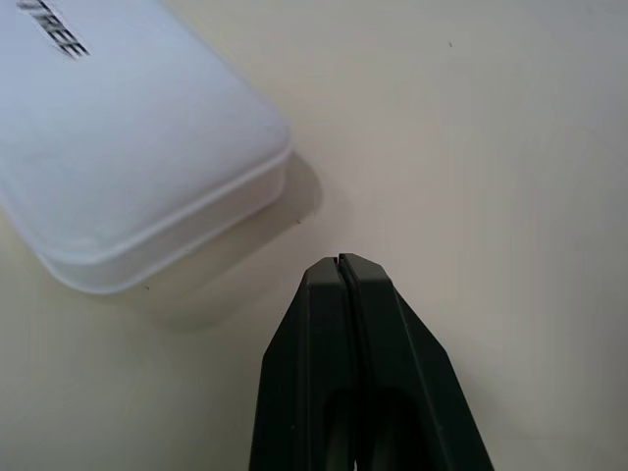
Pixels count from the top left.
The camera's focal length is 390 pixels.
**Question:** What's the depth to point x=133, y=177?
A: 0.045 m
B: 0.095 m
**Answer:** B

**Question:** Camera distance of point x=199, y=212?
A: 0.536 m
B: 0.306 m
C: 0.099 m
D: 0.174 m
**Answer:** C

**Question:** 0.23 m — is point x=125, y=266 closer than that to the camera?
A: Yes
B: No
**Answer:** A

